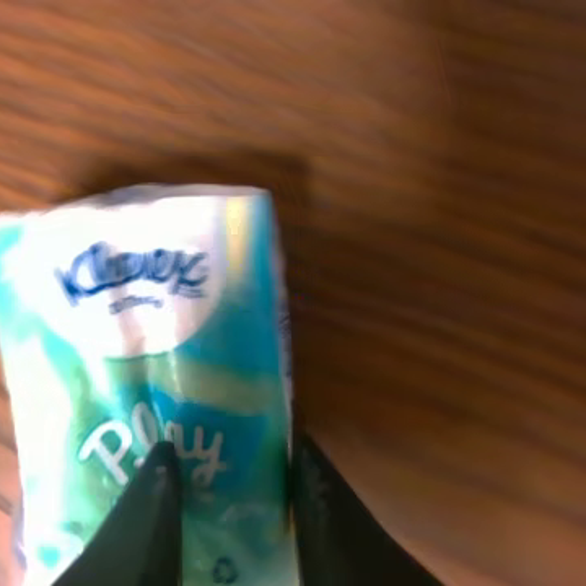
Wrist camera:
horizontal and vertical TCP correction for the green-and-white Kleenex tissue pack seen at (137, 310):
Left: 14 mm, up: 31 mm.
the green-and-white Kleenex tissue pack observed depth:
90 mm.
